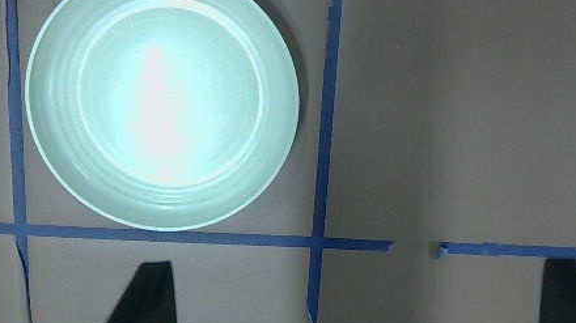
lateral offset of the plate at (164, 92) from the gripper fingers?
left: 0.130 m
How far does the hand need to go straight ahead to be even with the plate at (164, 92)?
0.307 m
